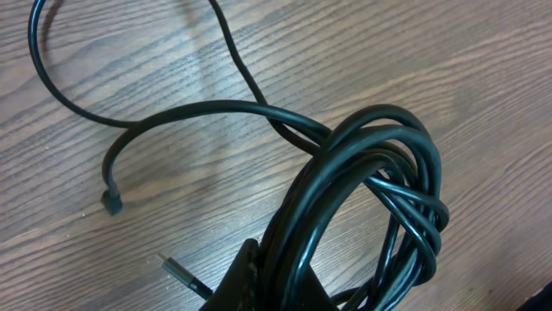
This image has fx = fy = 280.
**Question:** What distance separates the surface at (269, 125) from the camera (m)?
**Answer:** 0.266 metres

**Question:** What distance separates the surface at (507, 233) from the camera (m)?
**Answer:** 0.376 metres

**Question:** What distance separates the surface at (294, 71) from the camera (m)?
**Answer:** 0.270 metres

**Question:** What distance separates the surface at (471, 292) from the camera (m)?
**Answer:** 0.363 metres

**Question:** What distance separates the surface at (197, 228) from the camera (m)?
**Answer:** 0.252 metres

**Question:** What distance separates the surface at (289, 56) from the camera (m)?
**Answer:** 0.267 metres

